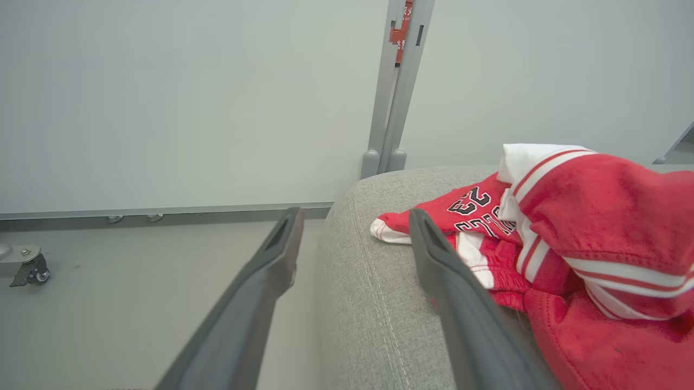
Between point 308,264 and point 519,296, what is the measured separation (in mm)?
519

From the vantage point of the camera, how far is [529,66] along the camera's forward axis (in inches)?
22.36

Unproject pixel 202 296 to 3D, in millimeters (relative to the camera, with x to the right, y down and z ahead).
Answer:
(-307, 218, 564)

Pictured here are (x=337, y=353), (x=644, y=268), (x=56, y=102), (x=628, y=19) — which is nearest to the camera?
(x=644, y=268)

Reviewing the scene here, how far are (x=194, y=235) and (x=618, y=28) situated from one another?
43.17 inches

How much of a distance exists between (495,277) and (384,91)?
0.47 meters

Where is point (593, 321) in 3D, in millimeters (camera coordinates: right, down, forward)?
(141, 73, 146)

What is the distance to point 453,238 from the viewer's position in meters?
0.22

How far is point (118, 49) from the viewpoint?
0.44 meters

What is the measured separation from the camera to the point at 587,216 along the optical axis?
145mm

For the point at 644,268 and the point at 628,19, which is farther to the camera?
the point at 628,19

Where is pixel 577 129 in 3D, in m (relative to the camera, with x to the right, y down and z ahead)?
(0.617, -0.174, 0.691)

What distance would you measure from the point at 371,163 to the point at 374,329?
0.47 m

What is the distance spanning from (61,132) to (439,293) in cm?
74.3

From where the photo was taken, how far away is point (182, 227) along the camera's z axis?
0.71 metres

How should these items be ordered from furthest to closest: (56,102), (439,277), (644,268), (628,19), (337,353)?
1. (628,19)
2. (56,102)
3. (337,353)
4. (644,268)
5. (439,277)

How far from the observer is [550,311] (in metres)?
0.16

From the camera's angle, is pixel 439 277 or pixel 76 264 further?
pixel 76 264

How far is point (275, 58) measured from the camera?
19.26 inches

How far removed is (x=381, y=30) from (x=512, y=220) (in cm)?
43.3

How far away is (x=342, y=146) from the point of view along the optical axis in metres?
0.63

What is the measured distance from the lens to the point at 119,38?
16.82 inches

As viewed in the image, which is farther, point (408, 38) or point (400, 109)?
point (400, 109)
